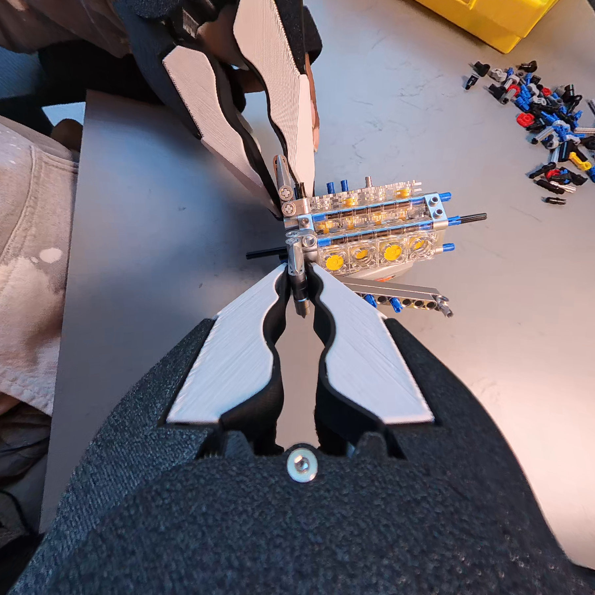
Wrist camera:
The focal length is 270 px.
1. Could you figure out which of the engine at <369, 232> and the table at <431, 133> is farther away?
The table is further.
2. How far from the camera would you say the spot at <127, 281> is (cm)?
Around 21.5 cm.
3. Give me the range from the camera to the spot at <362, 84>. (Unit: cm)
It's 27.2 cm away.
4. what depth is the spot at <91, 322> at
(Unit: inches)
Depth: 8.1 in.
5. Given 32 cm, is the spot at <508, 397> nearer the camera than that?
yep
